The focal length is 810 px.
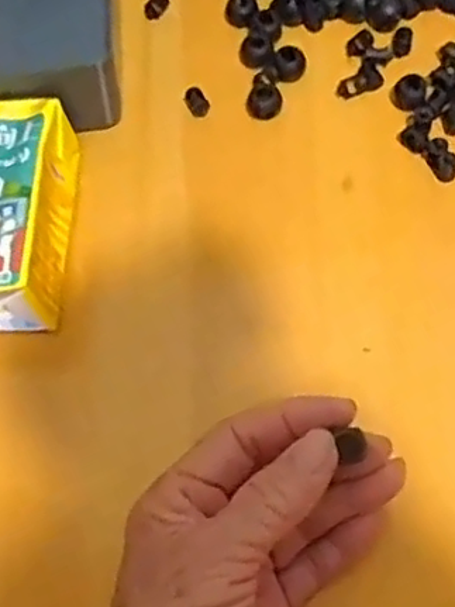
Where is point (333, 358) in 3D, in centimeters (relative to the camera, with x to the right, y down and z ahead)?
(4.8, 2.5, 36.3)

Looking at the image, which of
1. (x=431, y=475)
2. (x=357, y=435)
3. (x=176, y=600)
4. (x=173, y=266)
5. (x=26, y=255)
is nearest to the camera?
(x=176, y=600)

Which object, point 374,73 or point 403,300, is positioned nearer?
point 403,300

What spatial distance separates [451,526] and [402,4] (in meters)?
0.282

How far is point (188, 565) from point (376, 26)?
1.037 feet

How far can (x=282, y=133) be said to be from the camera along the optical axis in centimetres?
42.5

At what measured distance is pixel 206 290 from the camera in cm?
39.1

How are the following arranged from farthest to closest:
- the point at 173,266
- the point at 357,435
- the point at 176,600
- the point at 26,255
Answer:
the point at 173,266 → the point at 26,255 → the point at 357,435 → the point at 176,600

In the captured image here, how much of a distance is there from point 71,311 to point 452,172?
0.645 ft

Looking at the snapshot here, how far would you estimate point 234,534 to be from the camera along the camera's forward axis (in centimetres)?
25.9

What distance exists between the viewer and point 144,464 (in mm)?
345

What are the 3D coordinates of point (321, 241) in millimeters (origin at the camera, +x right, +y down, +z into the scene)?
(46, -30, 394)

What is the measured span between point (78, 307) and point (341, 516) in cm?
16.4

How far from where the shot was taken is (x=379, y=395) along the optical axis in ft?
1.146

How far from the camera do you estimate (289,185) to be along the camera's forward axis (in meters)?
0.412

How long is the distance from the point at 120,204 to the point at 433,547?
226 millimetres

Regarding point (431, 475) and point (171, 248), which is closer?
point (431, 475)

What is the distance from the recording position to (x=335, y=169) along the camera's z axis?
0.413m

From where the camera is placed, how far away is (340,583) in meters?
0.308

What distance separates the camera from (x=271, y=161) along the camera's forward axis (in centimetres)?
41.9

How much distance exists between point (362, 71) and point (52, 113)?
0.529 ft

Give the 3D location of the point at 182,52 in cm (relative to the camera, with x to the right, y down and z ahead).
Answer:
(-2.4, -13.6, 45.7)
